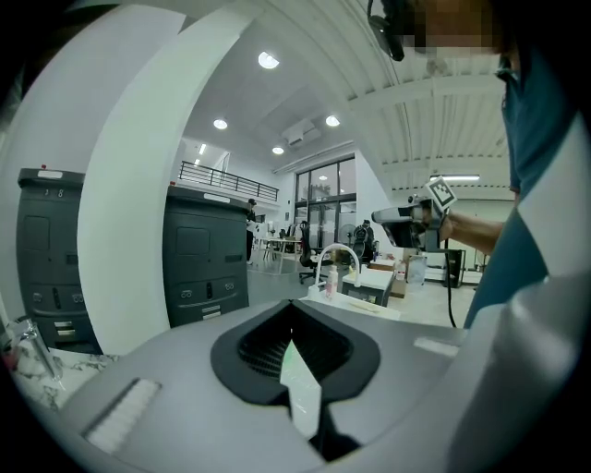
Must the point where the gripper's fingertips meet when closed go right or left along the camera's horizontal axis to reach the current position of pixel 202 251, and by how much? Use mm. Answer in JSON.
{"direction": "left", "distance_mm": 440}

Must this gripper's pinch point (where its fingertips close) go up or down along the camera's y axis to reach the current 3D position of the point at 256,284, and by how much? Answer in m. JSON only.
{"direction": "down", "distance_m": 0.854}

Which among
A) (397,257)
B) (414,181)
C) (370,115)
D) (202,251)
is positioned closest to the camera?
(202,251)

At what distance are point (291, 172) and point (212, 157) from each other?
378.6 cm

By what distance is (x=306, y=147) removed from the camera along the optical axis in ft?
18.520

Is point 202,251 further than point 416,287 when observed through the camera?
No

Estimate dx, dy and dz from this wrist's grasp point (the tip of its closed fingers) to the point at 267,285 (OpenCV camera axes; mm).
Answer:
(-460, 862, 2245)

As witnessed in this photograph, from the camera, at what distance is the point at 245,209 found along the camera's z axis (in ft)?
2.488

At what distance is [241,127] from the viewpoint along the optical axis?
4.246m

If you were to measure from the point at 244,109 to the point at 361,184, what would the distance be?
15.608 ft

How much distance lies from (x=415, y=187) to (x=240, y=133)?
6.619 m

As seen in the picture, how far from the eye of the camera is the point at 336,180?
18.264 feet

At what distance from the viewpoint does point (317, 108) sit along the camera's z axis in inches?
137.80

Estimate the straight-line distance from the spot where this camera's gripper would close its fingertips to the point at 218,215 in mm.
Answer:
688

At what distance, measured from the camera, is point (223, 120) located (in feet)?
12.326

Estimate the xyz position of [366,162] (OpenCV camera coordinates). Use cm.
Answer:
(270.0, -267.0, 442.9)

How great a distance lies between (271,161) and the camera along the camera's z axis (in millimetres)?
6575

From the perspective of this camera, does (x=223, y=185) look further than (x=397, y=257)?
Yes

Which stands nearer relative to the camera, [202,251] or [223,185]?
[202,251]

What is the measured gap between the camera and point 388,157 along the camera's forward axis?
2372 millimetres

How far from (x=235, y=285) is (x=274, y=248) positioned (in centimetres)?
323.9

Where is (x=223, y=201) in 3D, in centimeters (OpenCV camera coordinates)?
(-33.1, -15.7, 61.9)

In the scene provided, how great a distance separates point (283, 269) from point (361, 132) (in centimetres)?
320.9

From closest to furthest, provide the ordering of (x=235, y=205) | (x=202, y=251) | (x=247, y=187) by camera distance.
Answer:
(x=202, y=251)
(x=235, y=205)
(x=247, y=187)

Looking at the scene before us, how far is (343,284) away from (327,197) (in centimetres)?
508.3

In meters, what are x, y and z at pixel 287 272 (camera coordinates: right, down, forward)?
(-0.124, 0.902, 3.246)

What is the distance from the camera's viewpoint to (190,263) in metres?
0.550
